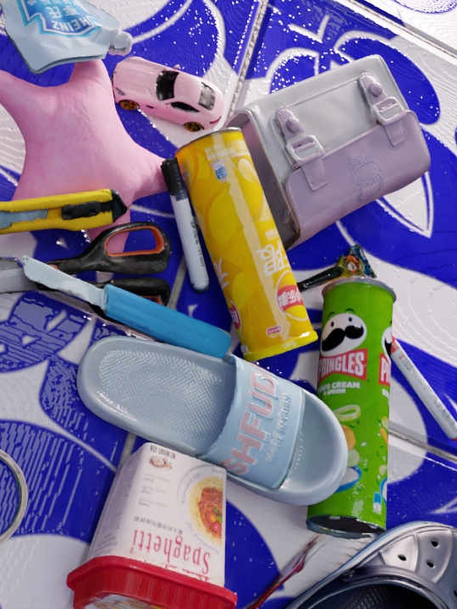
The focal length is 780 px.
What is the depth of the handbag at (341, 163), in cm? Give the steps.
Edges: (262, 188), (416, 115)
Actual span parallel to the image plane ~ 17.6 cm
Apparent span = sqrt((416 - 262)**2 + (188 - 115)**2) = 170 px
Depth = focal length * actual span / apparent span = 780 * 17.6 / 170 = 80.8 cm
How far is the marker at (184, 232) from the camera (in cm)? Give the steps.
Edges: (168, 158), (202, 290)
Actual span parallel to the image plane ~ 13.0 cm
Apparent span = sqrt((202 - 168)**2 + (290 - 158)**2) = 136 px
Depth = focal length * actual span / apparent span = 780 * 13.0 / 136 = 74.6 cm
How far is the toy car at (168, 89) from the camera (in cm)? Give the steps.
Edges: (113, 74), (224, 113)
Actual span parallel to the image plane ~ 12.0 cm
Apparent span = sqrt((224 - 113)**2 + (113 - 74)**2) = 118 px
Depth = focal length * actual span / apparent span = 780 * 12.0 / 118 = 79.3 cm
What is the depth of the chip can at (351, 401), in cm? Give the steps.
Edges: (356, 277), (346, 537)
Actual span parallel to the image plane ~ 24.4 cm
Apparent span = sqrt((356 - 346)**2 + (537 - 277)**2) = 260 px
Depth = focal length * actual span / apparent span = 780 * 24.4 / 260 = 73.2 cm
